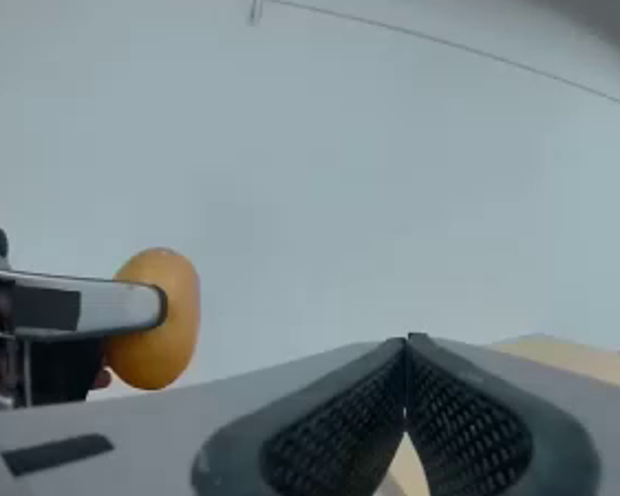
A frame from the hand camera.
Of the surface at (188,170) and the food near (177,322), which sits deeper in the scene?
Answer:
the surface at (188,170)
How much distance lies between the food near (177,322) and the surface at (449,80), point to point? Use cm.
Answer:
~135.4 centimeters
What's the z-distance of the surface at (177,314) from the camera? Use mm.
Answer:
~201 millimeters
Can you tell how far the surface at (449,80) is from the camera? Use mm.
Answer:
~1158 millimeters
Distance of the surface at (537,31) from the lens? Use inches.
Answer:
~47.7 inches
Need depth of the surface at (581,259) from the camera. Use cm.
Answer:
~130.9 centimeters
